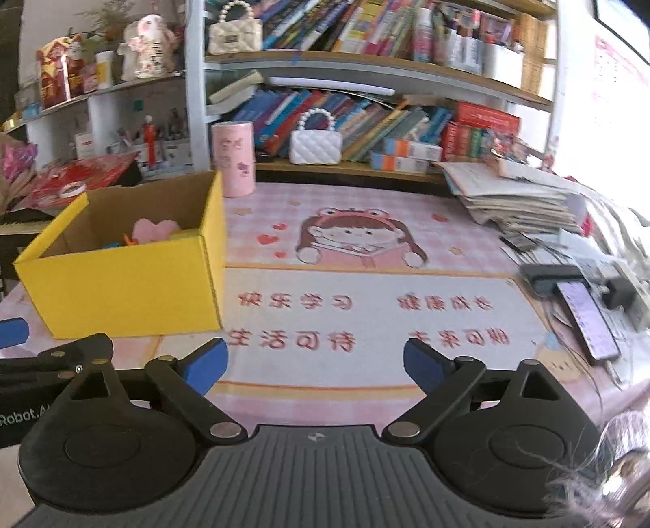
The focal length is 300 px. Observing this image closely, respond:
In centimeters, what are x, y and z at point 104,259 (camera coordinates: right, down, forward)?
(-19.8, -0.9, 23.7)

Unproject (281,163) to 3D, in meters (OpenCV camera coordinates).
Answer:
(-0.081, -0.270, 0.734)

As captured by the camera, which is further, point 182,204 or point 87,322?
point 182,204

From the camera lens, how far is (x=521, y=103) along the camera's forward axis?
2.139 feet

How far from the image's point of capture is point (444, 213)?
623mm

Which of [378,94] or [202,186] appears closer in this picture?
[202,186]

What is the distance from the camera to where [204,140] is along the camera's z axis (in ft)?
2.243

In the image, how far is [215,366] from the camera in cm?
11.3

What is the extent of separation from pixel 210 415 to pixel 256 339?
0.260 m

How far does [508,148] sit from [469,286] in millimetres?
535

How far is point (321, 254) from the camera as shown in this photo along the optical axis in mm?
458

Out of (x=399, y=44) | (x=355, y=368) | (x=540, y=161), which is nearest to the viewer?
(x=355, y=368)

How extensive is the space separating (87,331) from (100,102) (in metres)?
0.848

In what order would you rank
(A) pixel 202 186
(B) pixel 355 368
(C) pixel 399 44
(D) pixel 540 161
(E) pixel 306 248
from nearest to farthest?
(B) pixel 355 368 < (A) pixel 202 186 < (E) pixel 306 248 < (C) pixel 399 44 < (D) pixel 540 161

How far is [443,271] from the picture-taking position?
0.433m

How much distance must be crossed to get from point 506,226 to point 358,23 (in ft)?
1.958

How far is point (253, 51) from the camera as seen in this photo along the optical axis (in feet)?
1.833

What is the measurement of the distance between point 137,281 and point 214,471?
0.876ft

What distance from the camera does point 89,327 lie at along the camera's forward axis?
0.908 feet

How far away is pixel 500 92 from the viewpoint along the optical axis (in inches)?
24.90

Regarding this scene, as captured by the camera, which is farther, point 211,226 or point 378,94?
point 378,94

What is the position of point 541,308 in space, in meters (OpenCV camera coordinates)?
(0.344, 0.059, 0.360)

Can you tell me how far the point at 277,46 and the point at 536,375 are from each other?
79.8 centimetres
